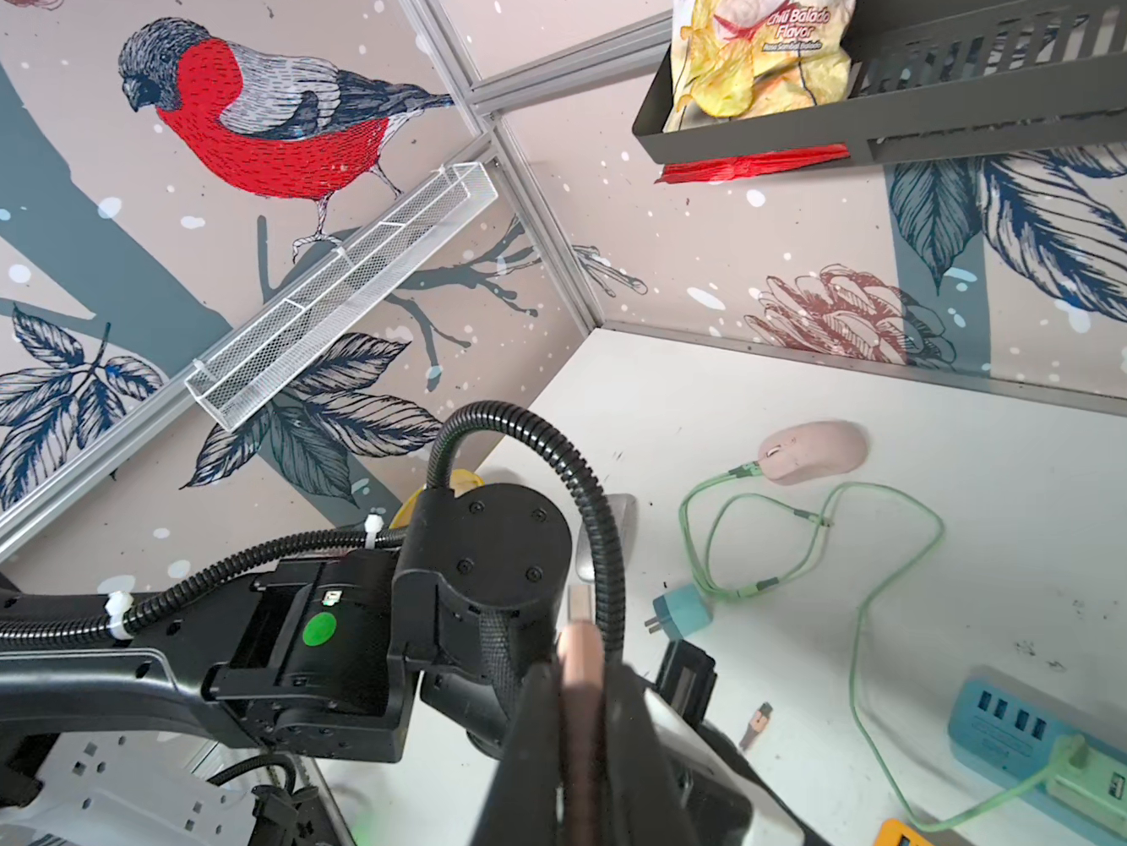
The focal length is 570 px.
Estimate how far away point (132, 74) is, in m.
0.62
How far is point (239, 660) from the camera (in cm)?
26.0
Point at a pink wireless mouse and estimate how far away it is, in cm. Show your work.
Position in the image: (824, 447)
Opposite edges: (758, 462), (866, 439)
Span in pixels = sqrt((866 - 758)**2 + (462 - 439)**2) = 110 px
True span ~ 11.8 cm
Distance = focal length * true span / span in pixels = 570 * 11.8 / 110 = 61.1 cm
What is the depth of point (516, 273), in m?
0.99
